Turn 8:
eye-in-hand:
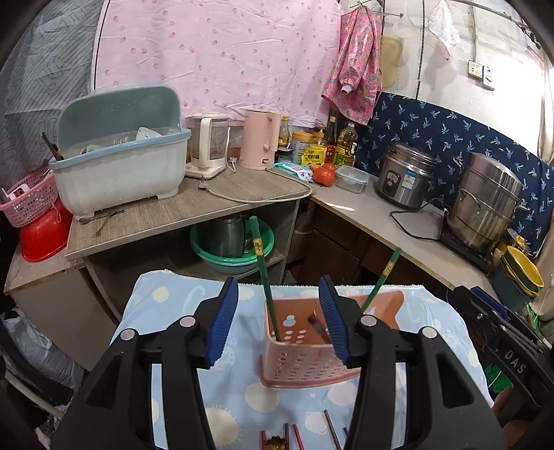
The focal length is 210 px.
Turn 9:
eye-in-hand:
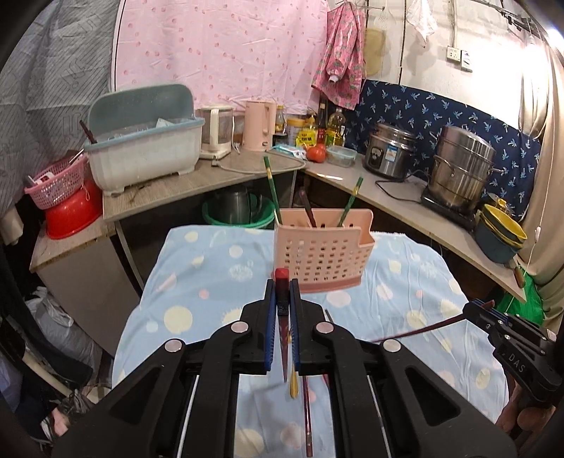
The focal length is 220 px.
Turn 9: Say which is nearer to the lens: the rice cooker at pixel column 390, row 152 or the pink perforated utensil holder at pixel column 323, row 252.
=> the pink perforated utensil holder
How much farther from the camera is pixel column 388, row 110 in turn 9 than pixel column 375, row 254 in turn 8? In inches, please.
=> 12.6 in
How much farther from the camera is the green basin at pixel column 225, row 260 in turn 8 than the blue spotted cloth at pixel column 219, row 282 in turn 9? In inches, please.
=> 12.5 in
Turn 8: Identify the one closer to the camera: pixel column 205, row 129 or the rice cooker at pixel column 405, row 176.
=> pixel column 205, row 129
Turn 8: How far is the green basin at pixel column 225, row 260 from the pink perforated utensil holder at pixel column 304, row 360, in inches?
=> 22.0 in
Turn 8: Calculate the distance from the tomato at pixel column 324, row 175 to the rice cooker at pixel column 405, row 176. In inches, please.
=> 13.8 in
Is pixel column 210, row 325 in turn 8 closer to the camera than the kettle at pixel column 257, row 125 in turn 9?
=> yes
